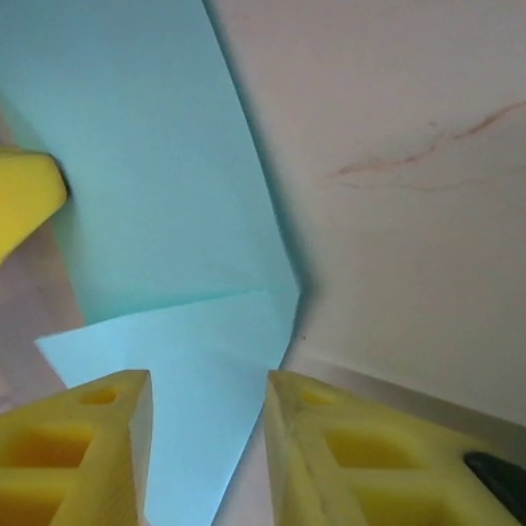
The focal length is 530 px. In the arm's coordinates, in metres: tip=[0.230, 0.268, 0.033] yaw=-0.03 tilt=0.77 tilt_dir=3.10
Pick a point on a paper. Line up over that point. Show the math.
Paper: pixel (80, 14)
Spot straight below the gripper: (285, 335)
Error right in the picture ~ -0.063 m
Error up in the picture ~ 0.058 m
Picture right, in the arm's axes = (cos(yaw), sin(yaw)) = (cos(-0.03), sin(-0.03)) = (1.000, -0.030)
Picture up, in the arm's axes = (-sin(yaw), cos(yaw)) = (0.030, 1.000)
Move = error right * picture right + error up * picture up = -0.063 * (1.000, -0.030) + 0.058 * (0.030, 1.000) = (-0.061, 0.060) m
Target = tip + move = (0.230, 0.268) + (-0.061, 0.060) = (0.169, 0.328) m
Distance to move = sqrt((-0.061)**2 + 0.060**2) = 0.086 m
Lined up before the move (within 0.02 m)? 0.086 >= 0.02, so no
